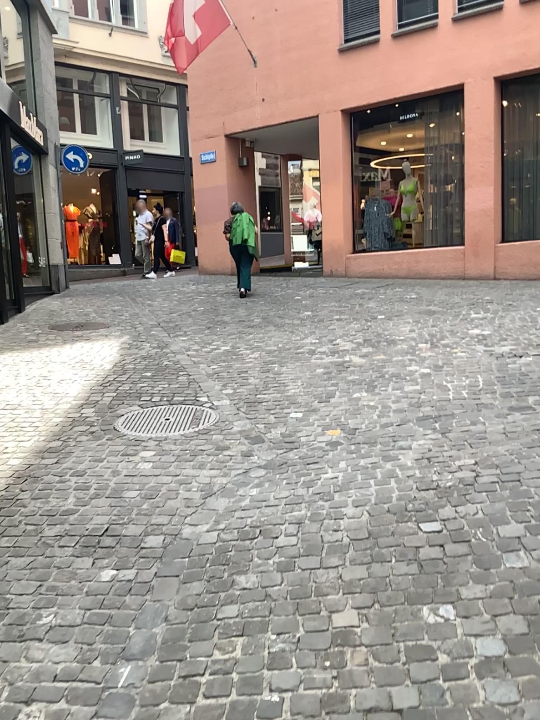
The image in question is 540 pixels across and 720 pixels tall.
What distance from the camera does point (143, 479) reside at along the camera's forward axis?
3991 mm

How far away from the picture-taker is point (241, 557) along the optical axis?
10.0ft

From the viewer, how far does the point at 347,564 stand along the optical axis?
2.88 metres

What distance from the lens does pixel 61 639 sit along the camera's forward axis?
102 inches

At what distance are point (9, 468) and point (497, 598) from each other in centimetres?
285

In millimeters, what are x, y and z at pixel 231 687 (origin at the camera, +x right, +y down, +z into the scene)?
(-119, 1010, 2249)

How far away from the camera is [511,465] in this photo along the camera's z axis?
361cm

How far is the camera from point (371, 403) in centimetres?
499

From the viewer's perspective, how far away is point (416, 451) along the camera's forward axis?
4.00 m

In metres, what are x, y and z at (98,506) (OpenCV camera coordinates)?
(-0.86, 0.73, 3.66)

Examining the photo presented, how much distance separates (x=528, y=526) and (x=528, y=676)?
927 millimetres

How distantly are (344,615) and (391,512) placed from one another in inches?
31.9

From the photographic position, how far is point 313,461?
4.05 meters

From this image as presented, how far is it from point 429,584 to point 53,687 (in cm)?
133

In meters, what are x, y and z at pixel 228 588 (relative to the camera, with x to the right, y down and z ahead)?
(-0.16, 0.89, 2.83)

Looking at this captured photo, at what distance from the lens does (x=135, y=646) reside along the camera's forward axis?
8.26 ft
